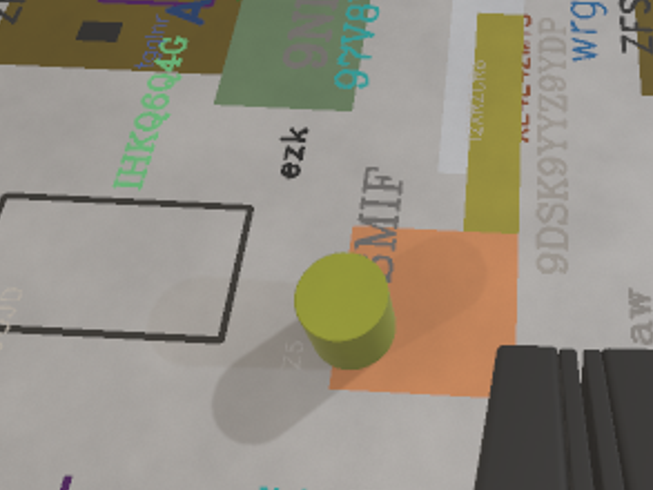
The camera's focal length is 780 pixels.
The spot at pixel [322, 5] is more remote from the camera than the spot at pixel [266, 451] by 102 mm.
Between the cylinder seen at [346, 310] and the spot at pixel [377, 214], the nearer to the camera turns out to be the cylinder seen at [346, 310].
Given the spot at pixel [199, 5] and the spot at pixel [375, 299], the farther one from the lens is the spot at pixel [199, 5].
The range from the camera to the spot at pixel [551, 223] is 380 mm.
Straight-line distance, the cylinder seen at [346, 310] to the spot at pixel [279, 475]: 77 mm.
